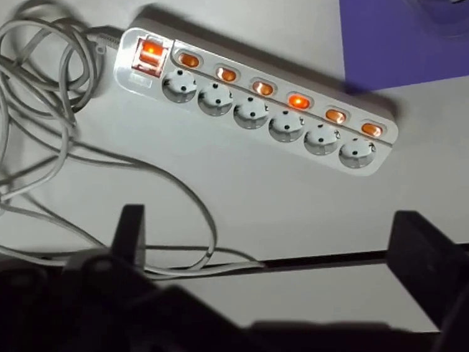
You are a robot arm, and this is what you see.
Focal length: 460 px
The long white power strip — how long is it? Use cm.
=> about 31.3 cm
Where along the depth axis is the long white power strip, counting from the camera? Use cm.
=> about 50.1 cm
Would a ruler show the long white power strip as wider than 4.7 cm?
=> yes
